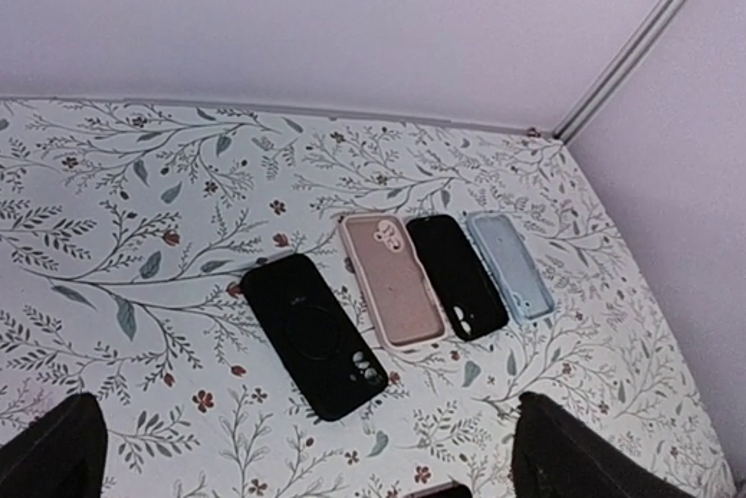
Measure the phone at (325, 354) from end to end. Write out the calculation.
Actual size ≈ 14.7 cm
Endpoints: (265, 265), (359, 405)
Size in pixels = sqrt((359 - 265)^2 + (405 - 265)^2) = 169 px
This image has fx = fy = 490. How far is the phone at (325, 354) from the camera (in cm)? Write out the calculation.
Depth = focal length * actual size / size in pixels = 490 * 14.7 / 169 = 42.6 cm
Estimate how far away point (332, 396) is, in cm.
37.4
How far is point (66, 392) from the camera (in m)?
0.312
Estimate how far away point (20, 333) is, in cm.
32.5
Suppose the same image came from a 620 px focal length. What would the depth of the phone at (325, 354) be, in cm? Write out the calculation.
Depth = focal length * actual size / size in pixels = 620 * 14.7 / 169 = 53.9 cm
